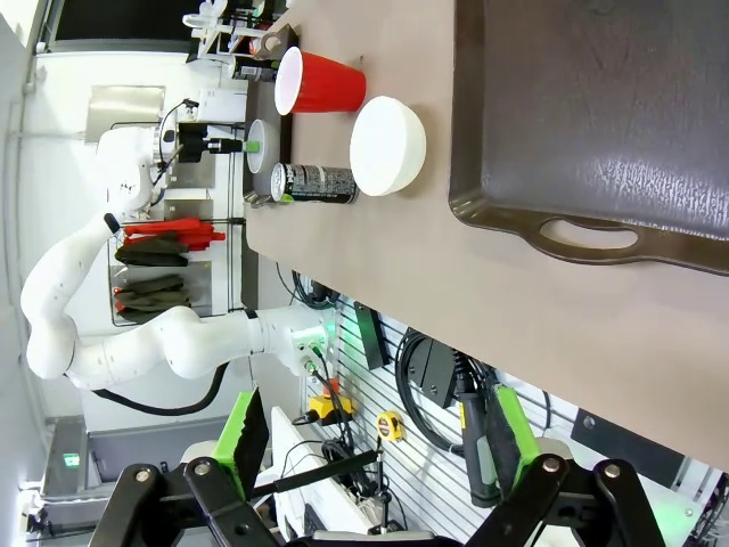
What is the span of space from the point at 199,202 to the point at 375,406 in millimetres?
3524

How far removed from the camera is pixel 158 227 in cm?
355.2

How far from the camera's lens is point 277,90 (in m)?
0.529

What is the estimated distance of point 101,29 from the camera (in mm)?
2890

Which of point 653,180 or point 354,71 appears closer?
point 653,180

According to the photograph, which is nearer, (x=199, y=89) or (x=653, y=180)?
(x=653, y=180)

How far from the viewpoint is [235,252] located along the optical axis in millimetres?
4100

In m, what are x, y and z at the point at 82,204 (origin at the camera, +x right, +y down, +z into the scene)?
(-2.787, -0.756, 3.286)

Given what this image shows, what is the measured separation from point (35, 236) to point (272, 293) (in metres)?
2.527

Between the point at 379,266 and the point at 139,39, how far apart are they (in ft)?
13.683

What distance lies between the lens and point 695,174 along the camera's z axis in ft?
0.675

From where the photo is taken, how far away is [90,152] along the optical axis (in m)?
3.204

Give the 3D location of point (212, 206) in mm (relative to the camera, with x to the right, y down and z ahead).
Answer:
(-1554, -746, 3830)

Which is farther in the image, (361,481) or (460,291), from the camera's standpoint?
(361,481)

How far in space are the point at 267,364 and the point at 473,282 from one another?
374.1cm

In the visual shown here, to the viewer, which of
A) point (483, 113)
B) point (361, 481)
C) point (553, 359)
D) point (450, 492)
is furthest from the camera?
point (361, 481)

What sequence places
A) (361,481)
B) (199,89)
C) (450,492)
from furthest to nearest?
(199,89) → (361,481) → (450,492)

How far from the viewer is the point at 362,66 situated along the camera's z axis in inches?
21.41

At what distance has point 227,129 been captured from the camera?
3.712 metres

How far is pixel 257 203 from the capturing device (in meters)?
0.909

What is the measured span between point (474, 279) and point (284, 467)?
92.0cm

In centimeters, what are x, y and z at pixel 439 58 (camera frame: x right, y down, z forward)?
(7.7, -25.0, 41.2)

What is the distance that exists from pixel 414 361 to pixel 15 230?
13.800ft
